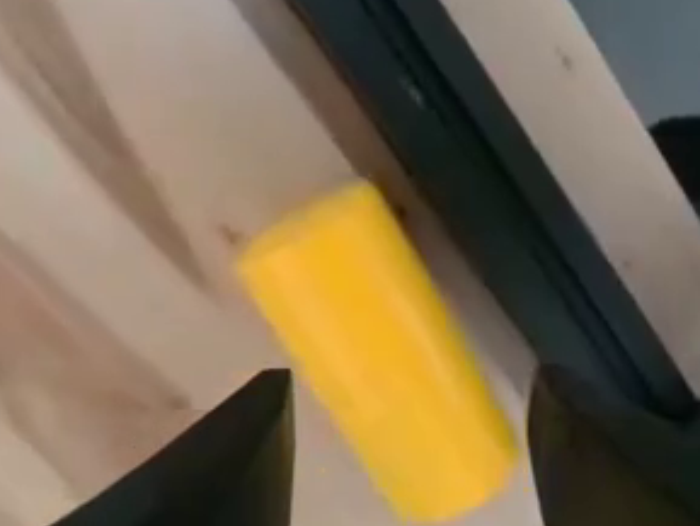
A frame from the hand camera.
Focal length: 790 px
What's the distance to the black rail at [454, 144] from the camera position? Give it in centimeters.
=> Approximately 15.5 centimeters.
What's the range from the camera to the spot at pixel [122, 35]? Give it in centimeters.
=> Looks like 15.1 centimeters.
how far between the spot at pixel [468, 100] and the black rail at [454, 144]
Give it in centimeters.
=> roughly 0.9 centimeters
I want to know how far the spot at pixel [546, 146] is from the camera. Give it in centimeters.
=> Its depth is about 15.7 centimeters.
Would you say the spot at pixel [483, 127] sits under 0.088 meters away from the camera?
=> Nope
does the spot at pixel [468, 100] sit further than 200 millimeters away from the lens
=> Nope
